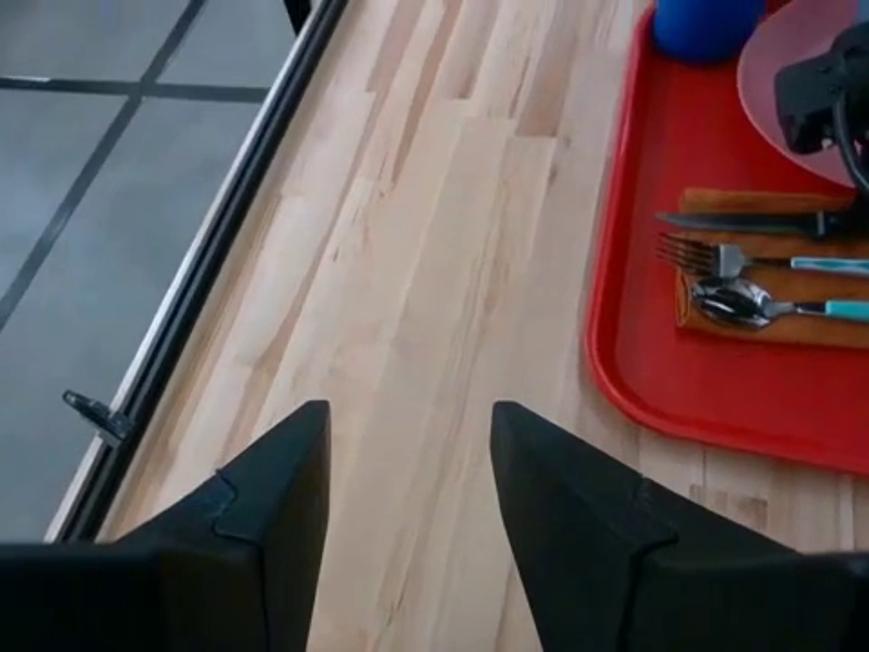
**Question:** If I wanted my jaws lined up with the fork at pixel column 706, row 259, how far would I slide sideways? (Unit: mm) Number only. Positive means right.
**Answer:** 240

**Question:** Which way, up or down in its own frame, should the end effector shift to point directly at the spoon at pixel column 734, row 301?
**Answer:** down

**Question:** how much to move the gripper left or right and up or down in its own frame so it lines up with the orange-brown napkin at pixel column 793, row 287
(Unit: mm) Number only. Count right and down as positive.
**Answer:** 289, 54

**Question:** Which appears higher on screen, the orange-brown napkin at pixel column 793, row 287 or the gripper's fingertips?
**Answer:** The orange-brown napkin at pixel column 793, row 287.

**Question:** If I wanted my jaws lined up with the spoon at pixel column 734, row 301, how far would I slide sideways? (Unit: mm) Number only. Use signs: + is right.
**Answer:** 248

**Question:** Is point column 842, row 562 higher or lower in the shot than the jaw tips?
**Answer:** Lower.

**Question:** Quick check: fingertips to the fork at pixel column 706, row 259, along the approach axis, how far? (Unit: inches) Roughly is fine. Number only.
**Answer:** 13

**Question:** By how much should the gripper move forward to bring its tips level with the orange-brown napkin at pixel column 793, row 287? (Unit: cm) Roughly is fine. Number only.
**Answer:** 30

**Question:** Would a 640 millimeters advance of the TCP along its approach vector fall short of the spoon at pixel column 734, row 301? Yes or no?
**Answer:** No.

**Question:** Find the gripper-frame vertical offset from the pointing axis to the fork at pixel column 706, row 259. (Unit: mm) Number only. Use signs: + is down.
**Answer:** 42

